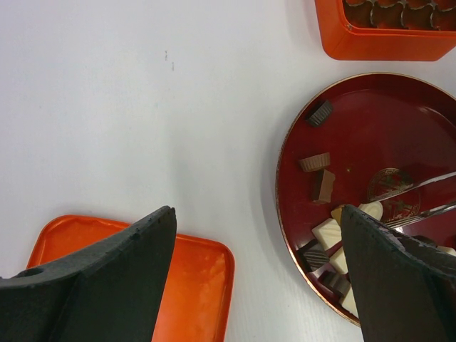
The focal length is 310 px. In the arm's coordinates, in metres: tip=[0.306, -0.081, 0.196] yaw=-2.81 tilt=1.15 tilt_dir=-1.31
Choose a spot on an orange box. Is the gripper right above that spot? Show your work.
Orange box: at (351, 43)
Spot straight below the gripper: (231, 233)
Offset right in the picture: about 0.138 m
Offset up in the picture: about 0.223 m
Picture right, in the arm's axes = (cos(yaw), sin(yaw)) = (cos(-2.81), sin(-2.81)) = (-0.946, -0.326)
Picture up, in the arm's axes = (-sin(yaw), cos(yaw)) = (0.326, -0.946)
Move = offset right * picture right + offset up * picture up = 0.138 * (-0.946, -0.326) + 0.223 * (0.326, -0.946) = (-0.058, -0.256) m
New position = tip + move = (0.306, -0.081) + (-0.058, -0.256) = (0.248, -0.337) m
Length of the move = sqrt((-0.058)^2 + (-0.256)^2) = 0.262 m
Lined up (within 0.02 m)? 0.262 >= 0.02, so no
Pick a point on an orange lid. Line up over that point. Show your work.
Orange lid: at (197, 297)
Spot straight below the gripper: (231, 233)
Offset right in the picture: about -0.033 m
Offset up in the picture: about -0.062 m
Picture right, in the arm's axes = (cos(yaw), sin(yaw)) = (cos(-2.81), sin(-2.81)) = (-0.946, -0.326)
Picture up, in the arm's axes = (-sin(yaw), cos(yaw)) = (0.326, -0.946)
Move = offset right * picture right + offset up * picture up = -0.033 * (-0.946, -0.326) + (-0.062) * (0.326, -0.946) = (0.011, 0.069) m
New position = tip + move = (0.306, -0.081) + (0.011, 0.069) = (0.317, -0.012) m
Length of the move = sqrt(0.011^2 + 0.069^2) = 0.070 m
Lined up already (within 0.02 m)? 0.070 >= 0.02, so no
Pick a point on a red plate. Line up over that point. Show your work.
Red plate: at (397, 126)
Spot straight below the gripper: (231, 233)
Offset right in the picture: about 0.208 m
Offset up in the picture: about 0.135 m
Picture right, in the arm's axes = (cos(yaw), sin(yaw)) = (cos(-2.81), sin(-2.81)) = (-0.946, -0.326)
Picture up, in the arm's axes = (-sin(yaw), cos(yaw)) = (0.326, -0.946)
Move = offset right * picture right + offset up * picture up = 0.208 * (-0.946, -0.326) + 0.135 * (0.326, -0.946) = (-0.153, -0.196) m
New position = tip + move = (0.306, -0.081) + (-0.153, -0.196) = (0.153, -0.277) m
Length of the move = sqrt((-0.153)^2 + (-0.196)^2) = 0.249 m
Lined up already (within 0.02 m)? 0.249 >= 0.02, so no
